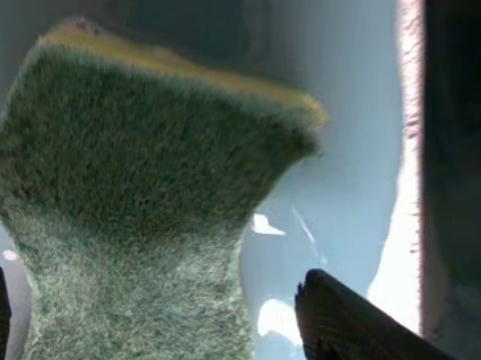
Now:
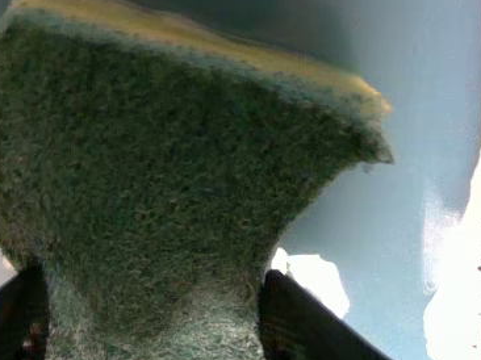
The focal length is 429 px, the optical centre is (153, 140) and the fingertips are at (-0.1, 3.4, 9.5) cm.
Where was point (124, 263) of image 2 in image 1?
[125, 242]
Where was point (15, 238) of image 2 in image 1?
[28, 230]
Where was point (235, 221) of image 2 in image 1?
[211, 207]
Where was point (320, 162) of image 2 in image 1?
[274, 159]
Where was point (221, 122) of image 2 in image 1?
[198, 130]
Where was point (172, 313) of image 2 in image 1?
[164, 284]
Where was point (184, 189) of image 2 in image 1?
[171, 181]
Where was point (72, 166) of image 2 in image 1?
[85, 165]
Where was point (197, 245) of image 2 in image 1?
[182, 226]
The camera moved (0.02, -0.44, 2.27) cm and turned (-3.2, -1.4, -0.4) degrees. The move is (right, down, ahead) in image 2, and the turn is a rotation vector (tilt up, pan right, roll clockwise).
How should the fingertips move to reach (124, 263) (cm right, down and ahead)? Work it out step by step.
Match in image 1: (125, 242)
Lens distortion: small
With the camera's turn undone = (125, 242) rotated by (3.2, 1.4, 0.4) degrees = (135, 217)
Shift in y = 217 - 263 = -46 px
Pixels from centre = 217 - 140 = 77 px
Depth = (focal length * move down - pixels from centre * move ahead) / shift = (429 * (-0.44) - 77 * 2.27) / (-46) = (-188.76 - 174.79) / (-46) = -363.55 / (-46) = 7.9 cm
Right of the camera = (x - centre x) * depth / focal length = (124 - 153) * 7.9 / 429 = -0.5 cm
Down from the camera = (y - centre y) * depth / focal length = (263 - 140) * 7.9 / 429 = 2.3 cm
Offset = (right, down, depth) - fingertips = (-0.5, 2.3, 7.9) - (-0.1, 3.4, 9.5) = (-0.4, -1.1, -1.6) cm
If I closed now, would that point be between the fingertips? maybe
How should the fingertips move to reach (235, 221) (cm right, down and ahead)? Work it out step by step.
Match in image 1: (211, 207)
Lens distortion: small
With the camera's turn undone = (211, 207) rotated by (3.2, 1.4, 0.4) degrees = (221, 183)
Shift in y = 183 - 221 = -38 px
Pixels from centre = 183 - 140 = 43 px
Depth = (focal length * move down - pixels from centre * move ahead) / shift = (429 * (-0.44) - 43 * 2.27) / (-38) = (-188.76 - 97.61) / (-38) = -286.37 / (-38) = 7.5 cm
Right of the camera = (x - centre x) * depth / focal length = (235 - 153) * 7.5 / 429 = 1.4 cm
Down from the camera = (y - centre y) * depth / focal length = (221 - 140) * 7.5 / 429 = 1.4 cm
Offset = (right, down, depth) - fingertips = (1.4, 1.4, 7.5) - (-0.1, 3.4, 9.5) = (1.5, -2.0, -2.0) cm
If I closed now, would that point be between the fingertips? no
